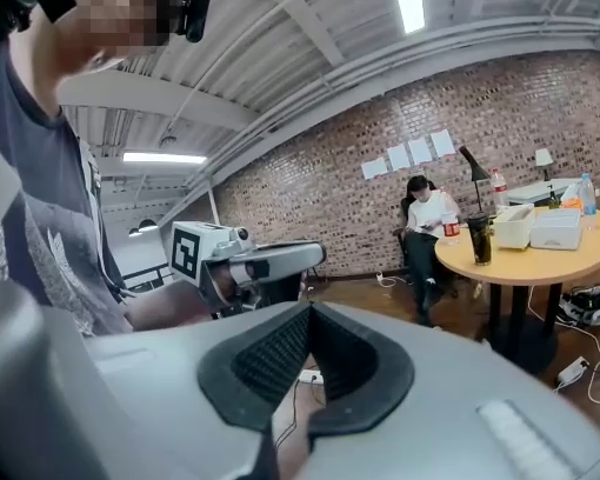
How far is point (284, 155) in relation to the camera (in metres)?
2.598

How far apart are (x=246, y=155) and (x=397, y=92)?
2639 millimetres

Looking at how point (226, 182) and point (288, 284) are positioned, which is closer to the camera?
point (288, 284)

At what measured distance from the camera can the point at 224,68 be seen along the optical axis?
137.3 centimetres

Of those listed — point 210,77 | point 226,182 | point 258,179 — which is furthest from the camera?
point 226,182

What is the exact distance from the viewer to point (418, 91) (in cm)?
138.6

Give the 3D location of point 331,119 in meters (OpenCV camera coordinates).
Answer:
(0.411, -1.632, 2.055)

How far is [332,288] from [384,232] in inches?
41.31

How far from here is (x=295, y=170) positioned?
2551mm

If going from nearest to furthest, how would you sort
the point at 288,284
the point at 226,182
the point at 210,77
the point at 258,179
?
the point at 288,284, the point at 210,77, the point at 258,179, the point at 226,182

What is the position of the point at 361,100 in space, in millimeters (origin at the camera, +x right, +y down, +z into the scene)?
(776, -1765, 1768)

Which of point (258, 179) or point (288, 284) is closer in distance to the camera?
point (288, 284)

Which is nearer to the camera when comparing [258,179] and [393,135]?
[393,135]

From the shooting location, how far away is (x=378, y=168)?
1.932 metres

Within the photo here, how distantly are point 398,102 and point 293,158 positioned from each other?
5.394 ft

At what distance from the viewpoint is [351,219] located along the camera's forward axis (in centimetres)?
231.2

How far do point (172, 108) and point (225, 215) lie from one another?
99.30 inches

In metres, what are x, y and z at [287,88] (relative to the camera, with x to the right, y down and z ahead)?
(-0.209, -2.109, 1.974)

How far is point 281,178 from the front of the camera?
107.30 inches

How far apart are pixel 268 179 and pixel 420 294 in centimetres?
265.7

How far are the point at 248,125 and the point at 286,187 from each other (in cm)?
112.2

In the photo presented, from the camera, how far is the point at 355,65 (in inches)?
50.36

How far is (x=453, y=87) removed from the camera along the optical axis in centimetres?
114.7
